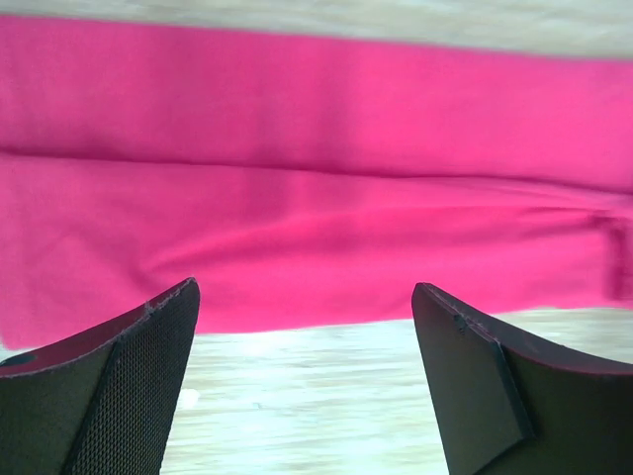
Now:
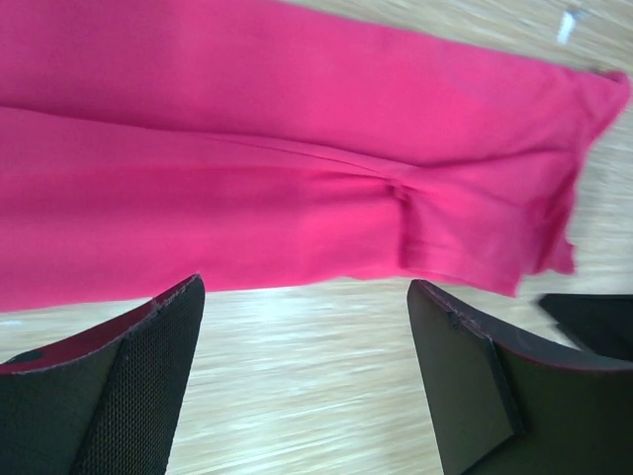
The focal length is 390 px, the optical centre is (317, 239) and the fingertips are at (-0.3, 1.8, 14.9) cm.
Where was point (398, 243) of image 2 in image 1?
[605, 275]
